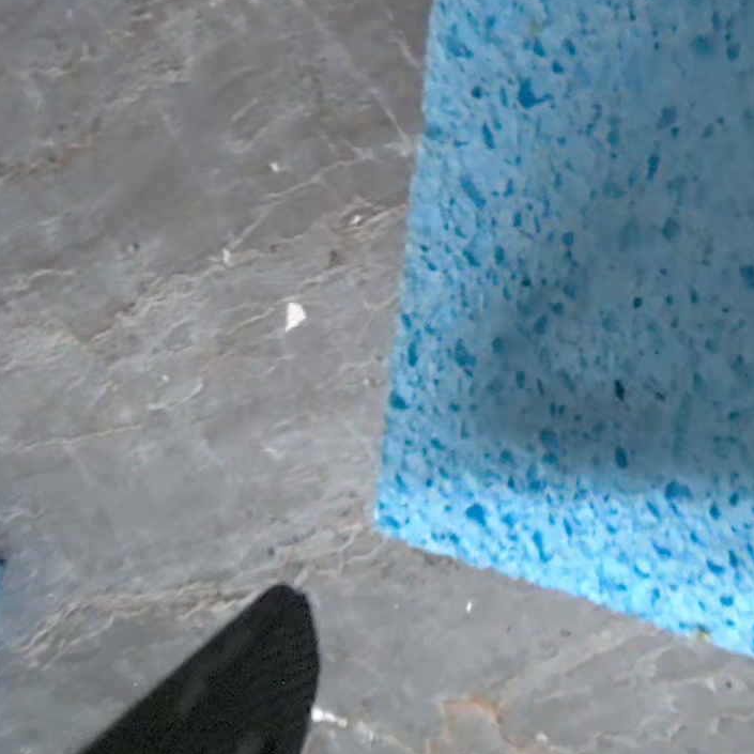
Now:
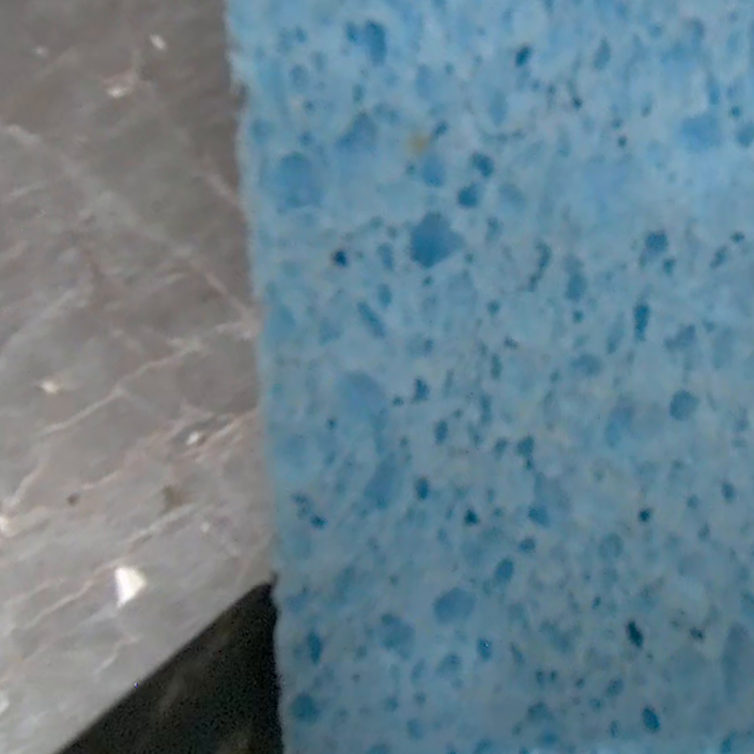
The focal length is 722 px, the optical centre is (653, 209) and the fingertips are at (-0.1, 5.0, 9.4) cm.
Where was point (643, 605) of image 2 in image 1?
[627, 369]
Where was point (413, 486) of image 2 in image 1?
[494, 253]
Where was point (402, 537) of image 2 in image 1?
[481, 288]
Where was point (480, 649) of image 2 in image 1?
[517, 379]
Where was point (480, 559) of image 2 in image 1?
[527, 313]
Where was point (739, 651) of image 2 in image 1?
[686, 418]
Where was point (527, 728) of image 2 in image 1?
[538, 446]
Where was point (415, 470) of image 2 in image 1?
[497, 242]
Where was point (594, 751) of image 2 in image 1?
[579, 474]
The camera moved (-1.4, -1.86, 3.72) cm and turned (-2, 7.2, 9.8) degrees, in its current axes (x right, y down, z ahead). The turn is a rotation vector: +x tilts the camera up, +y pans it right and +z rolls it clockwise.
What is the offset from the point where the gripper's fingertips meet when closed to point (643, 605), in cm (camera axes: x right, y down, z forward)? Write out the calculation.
In image 1: (627, 369)
Lens distortion: small
With the camera's turn undone = (627, 369) rotated by (2, -7.2, -9.8) degrees = (562, 354)
Disparity in y = 354 - 605 = -251 px
Pixels from centre = 354 - 209 = 145 px
Depth = (focal length · move down - pixels from centre · move ahead) / disparity = (722 · (-1.86) - 145 · 3.72) / (-251) = (-1342.92 - 539.4) / (-251) = -1882.32 / (-251) = 7.5 cm
Right of the camera ≈ -0.1 cm
Down from the camera ≈ 3.9 cm
Offset = (right, down, depth) - fingertips = (-0.1, 3.9, 7.5) - (-0.1, 5.0, 9.4) = (0.0, -1.1, -1.9) cm
If I closed now, would that point be between the fingertips? no
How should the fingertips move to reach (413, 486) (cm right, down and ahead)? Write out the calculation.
In image 1: (494, 253)
Lens distortion: small
With the camera's turn undone = (494, 253) rotated by (2, -7.2, -9.8) degrees = (405, 264)
Disparity in y = 264 - 486 = -222 px
Pixels from centre = 264 - 209 = 55 px
Depth = (focal length · move down - pixels from centre · move ahead) / disparity = (722 · (-1.86) - 55 · 3.72) / (-222) = (-1342.92 - 204.6) / (-222) = -1547.52 / (-222) = 7.0 cm
Right of the camera ≈ -2.3 cm
Down from the camera ≈ 2.5 cm
Offset = (right, down, depth) - fingertips = (-2.3, 2.5, 7.0) - (-0.1, 5.0, 9.4) = (-2.2, -2.5, -2.4) cm
If I closed now, would that point be between the fingertips? no
